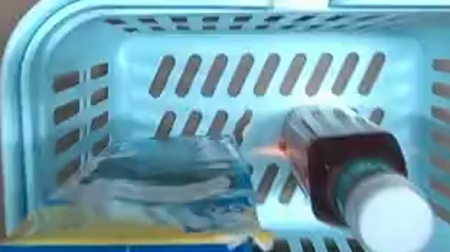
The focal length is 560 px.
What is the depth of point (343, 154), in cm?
33.3
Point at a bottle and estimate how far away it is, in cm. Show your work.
Pixel: (348, 162)
Edge pixels: (312, 203), (402, 158)
Size in pixels = √((402 − 312)² + (203 − 158)²) = 101 px
Actual size ≈ 6.0 cm
Depth = focal length × actual size ÷ size in pixels = 560 × 6.0 ÷ 101 = 33.3 cm
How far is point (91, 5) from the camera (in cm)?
28.8
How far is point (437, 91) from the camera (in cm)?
43.8
